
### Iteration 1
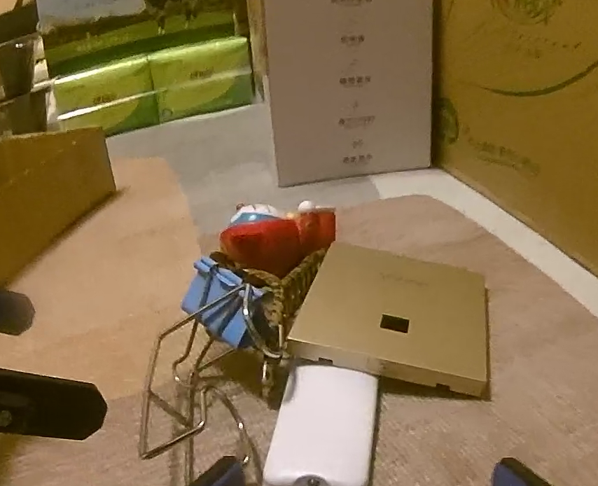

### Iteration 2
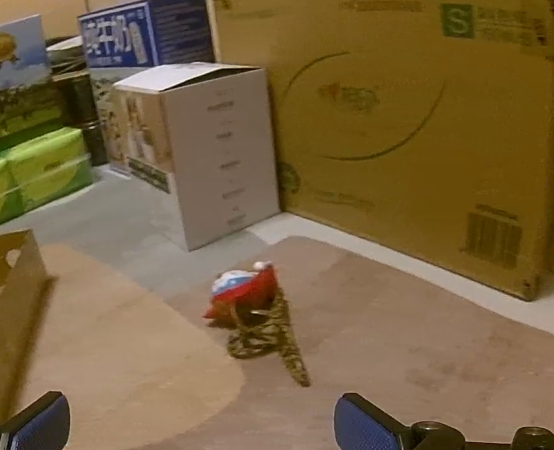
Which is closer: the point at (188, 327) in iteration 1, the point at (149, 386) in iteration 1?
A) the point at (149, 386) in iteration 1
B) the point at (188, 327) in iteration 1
A)
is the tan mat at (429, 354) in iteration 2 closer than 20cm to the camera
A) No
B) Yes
A)
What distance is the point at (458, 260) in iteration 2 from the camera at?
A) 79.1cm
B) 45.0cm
B)
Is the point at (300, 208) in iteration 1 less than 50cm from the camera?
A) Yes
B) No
A)
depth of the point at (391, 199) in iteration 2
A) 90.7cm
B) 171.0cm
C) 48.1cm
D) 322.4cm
C)
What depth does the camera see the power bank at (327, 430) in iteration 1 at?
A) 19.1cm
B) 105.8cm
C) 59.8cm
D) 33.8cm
A)
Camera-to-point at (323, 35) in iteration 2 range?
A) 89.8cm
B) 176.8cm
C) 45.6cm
C)
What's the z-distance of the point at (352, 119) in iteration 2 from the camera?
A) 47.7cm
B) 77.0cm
A)
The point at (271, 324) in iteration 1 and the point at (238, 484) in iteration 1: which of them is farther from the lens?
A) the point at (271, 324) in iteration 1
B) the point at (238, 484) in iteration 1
A)
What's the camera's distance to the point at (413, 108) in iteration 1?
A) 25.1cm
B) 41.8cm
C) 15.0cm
B)
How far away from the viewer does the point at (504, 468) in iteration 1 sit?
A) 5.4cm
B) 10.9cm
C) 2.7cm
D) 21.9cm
B)
